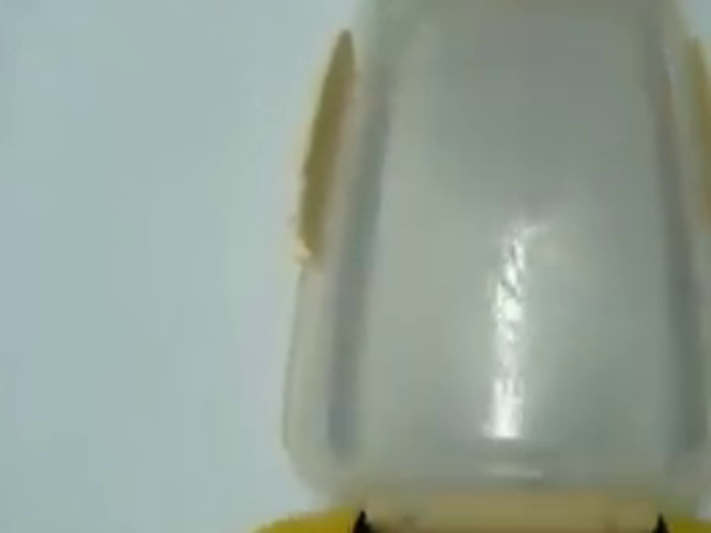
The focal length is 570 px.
Query: How far away from the viewer does the spot at pixel (39, 254) sit?
Result: 22.6 centimeters
Query: Looking at this photo, what's the depth of the spot at pixel (60, 157)?
Result: 24.2 centimeters
Query: Tell me how far into the scene the spot at pixel (620, 329) sits, measured from the camera.
Result: 12.7 centimeters
